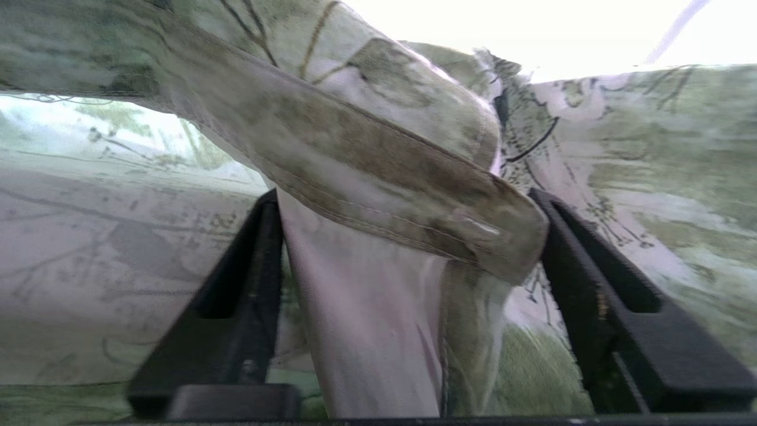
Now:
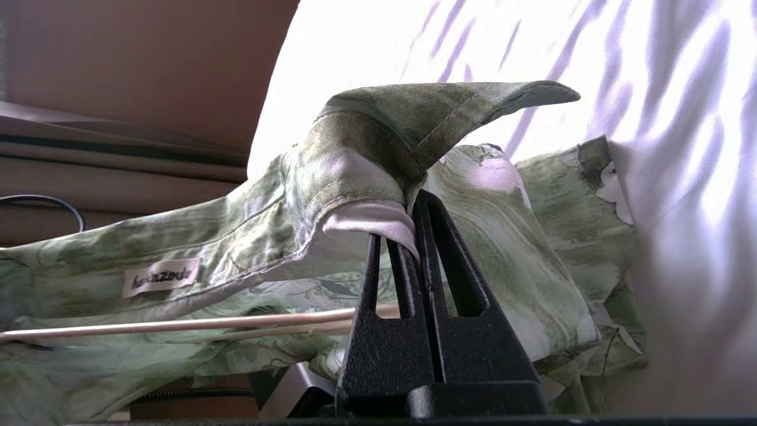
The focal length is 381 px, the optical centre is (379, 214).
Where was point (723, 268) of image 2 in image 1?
out of view
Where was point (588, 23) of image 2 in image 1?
out of view
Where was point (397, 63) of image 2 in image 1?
out of view
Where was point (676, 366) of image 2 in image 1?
out of view
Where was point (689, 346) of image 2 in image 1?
out of view
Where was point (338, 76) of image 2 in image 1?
out of view
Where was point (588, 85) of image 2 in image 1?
out of view
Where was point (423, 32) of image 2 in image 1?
out of view
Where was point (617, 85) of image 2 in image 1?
out of view
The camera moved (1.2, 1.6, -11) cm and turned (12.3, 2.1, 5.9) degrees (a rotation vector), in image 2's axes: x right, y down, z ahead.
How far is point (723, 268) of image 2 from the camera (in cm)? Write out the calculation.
In image 1: out of view, so can't triangulate
Depth by eye ≈ 21.7 cm
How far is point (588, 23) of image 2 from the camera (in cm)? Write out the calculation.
In image 1: out of view, so can't triangulate
Depth by eye ≈ 28.5 cm
